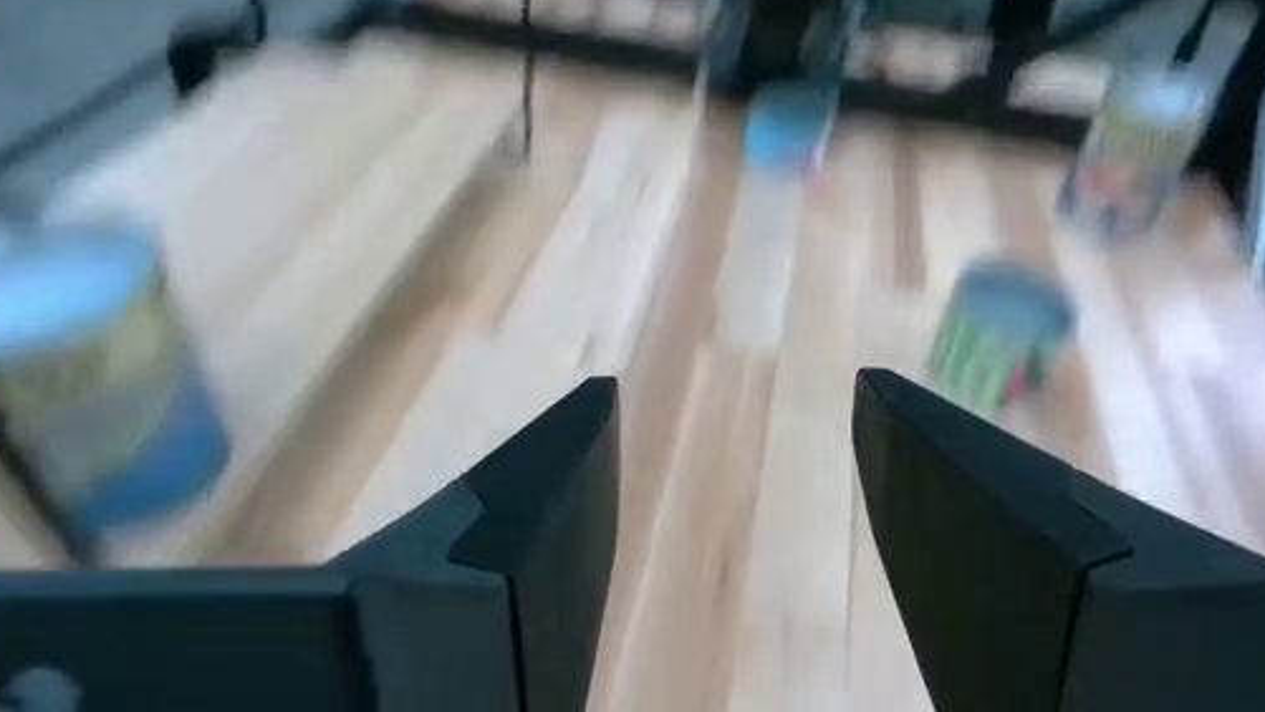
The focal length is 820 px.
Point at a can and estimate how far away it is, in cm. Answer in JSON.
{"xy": [59, 329], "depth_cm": 23.9}
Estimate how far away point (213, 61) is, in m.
0.632
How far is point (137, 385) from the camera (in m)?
0.262
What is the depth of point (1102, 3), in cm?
60.7
